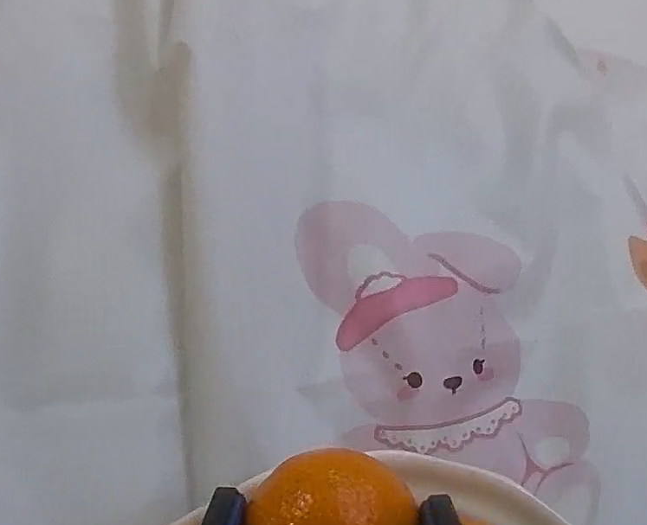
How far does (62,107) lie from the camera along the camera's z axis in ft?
0.660

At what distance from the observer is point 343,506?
96 mm

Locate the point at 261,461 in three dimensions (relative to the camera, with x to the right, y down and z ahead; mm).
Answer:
(-20, 62, 158)

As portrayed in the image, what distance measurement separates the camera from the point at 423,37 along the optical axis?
28.7 cm

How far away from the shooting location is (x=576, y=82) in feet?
0.995

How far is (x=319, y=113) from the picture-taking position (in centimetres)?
24.0

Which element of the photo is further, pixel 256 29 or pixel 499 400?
pixel 256 29

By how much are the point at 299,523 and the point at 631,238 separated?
23.6 centimetres

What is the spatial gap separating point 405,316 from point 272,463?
7.5cm

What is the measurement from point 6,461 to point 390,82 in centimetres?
23.6

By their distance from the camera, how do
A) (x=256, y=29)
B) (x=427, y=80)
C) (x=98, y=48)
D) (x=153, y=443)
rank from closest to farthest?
(x=153, y=443), (x=98, y=48), (x=256, y=29), (x=427, y=80)

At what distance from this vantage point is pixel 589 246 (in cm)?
23.7

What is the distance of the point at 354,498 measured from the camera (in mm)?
97

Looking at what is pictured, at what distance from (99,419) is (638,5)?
58.4 centimetres

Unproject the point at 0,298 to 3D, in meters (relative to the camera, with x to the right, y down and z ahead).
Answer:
(-0.109, 0.007, 0.157)

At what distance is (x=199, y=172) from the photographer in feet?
0.595

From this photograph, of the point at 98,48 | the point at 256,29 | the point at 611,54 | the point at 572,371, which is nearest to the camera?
the point at 572,371

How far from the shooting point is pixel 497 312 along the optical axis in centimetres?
20.8

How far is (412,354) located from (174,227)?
97mm

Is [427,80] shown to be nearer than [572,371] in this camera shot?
No

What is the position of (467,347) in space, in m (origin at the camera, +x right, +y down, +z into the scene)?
(0.055, 0.031, 0.197)

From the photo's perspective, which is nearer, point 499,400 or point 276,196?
point 499,400

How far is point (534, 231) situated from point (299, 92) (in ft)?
0.412
